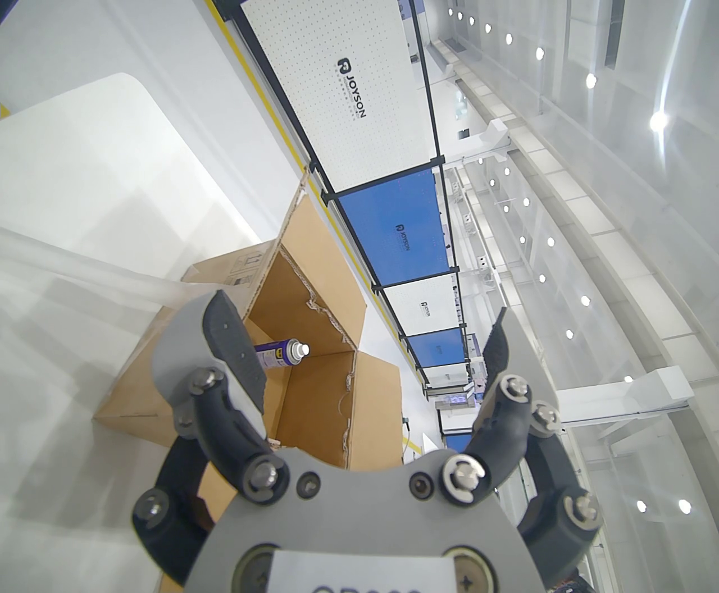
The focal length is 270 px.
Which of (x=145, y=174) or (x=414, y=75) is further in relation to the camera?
(x=414, y=75)

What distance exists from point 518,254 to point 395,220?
16.796 ft

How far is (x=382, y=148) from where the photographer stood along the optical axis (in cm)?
227.1

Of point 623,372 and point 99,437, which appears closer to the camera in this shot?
point 99,437

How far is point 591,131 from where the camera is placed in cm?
446.0

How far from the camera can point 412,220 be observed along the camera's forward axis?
9.404 ft

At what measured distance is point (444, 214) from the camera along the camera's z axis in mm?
2822

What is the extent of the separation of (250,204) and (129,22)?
88.5cm

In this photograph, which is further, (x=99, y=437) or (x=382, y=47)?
(x=382, y=47)

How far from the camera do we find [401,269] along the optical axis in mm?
3444

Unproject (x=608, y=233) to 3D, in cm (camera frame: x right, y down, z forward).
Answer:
(433.7, -112.8, 457.4)

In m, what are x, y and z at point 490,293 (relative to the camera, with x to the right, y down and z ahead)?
(2.907, -0.081, 6.229)

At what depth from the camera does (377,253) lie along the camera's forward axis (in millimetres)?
3243

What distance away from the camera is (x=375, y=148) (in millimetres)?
2272

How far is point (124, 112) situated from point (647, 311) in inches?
233.40

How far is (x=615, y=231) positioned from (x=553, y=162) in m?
2.005

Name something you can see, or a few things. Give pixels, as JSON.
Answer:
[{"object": "can", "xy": [278, 354]}, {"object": "box", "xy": [315, 292]}]

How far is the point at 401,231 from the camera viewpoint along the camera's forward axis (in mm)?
2973
